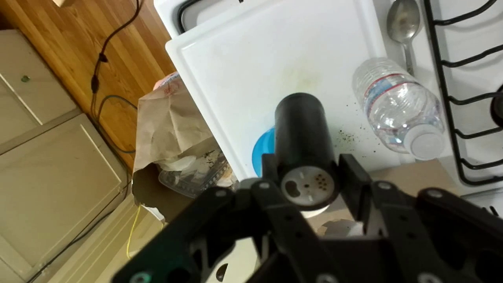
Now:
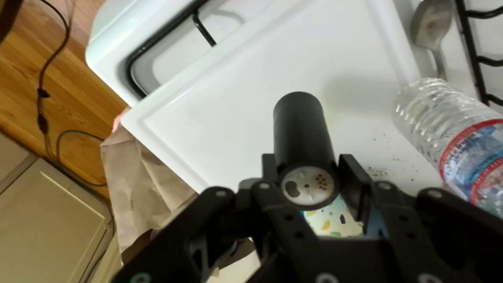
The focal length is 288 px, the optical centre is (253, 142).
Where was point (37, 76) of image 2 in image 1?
[102, 42]
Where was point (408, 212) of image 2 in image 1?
on the gripper
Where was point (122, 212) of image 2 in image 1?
[143, 144]
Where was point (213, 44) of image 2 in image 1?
[241, 1]
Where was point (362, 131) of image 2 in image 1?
[338, 96]
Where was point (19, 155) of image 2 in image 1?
[68, 105]
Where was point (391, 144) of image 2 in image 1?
[359, 112]
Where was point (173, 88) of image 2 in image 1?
[206, 29]
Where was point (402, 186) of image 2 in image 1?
[365, 156]
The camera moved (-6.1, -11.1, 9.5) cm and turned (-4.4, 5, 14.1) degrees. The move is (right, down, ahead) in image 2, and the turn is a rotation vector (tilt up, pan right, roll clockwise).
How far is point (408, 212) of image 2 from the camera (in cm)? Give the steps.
In image 1: it moves with the camera, so can't triangulate
Estimated depth ≈ 10.0 cm
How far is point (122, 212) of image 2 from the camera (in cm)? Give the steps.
In image 1: (143, 144)
Lens distortion: small
With the camera's turn undone = (143, 144) rotated by (4.4, -5, -14.1) degrees = (115, 153)
Parallax in y = 153 - 212 = -59 px
Pixels from centre = 153 - 142 = 11 px
Depth = (focal length * move down - pixels from centre * move ahead) / parallax = (288 * (-11.1) - 11 * 9.5) / (-59) = (-3196.8 - 104.5) / (-59) = -3301.3 / (-59) = 56.0 cm
